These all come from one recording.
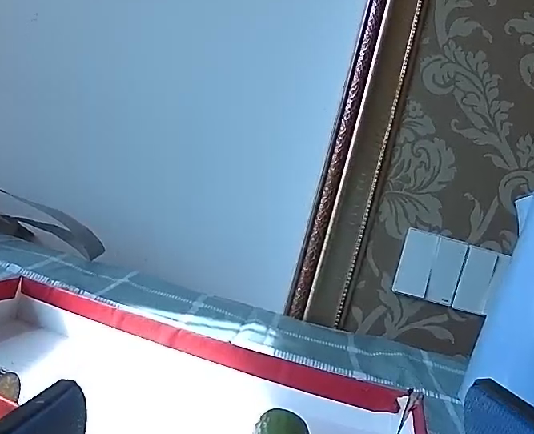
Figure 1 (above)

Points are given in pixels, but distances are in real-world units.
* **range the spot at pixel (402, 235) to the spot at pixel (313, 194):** 136 millimetres
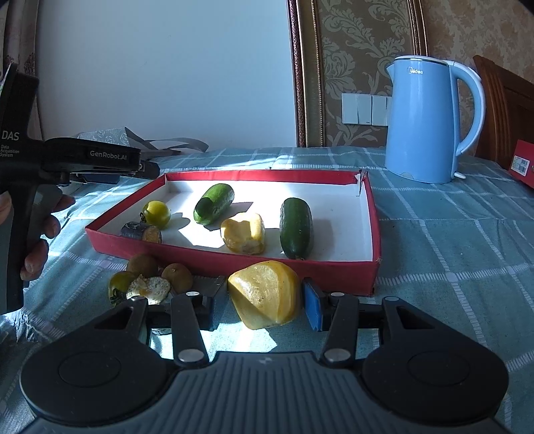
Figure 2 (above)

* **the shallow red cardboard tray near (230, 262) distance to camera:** 189 millimetres
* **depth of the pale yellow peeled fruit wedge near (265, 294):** 122 millimetres
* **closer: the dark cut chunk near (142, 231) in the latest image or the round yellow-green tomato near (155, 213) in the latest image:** The dark cut chunk
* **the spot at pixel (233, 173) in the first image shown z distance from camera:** 846 millimetres
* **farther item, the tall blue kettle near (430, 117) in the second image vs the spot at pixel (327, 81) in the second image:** The spot at pixel (327, 81) in the second image
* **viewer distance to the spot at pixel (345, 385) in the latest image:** 45 millimetres
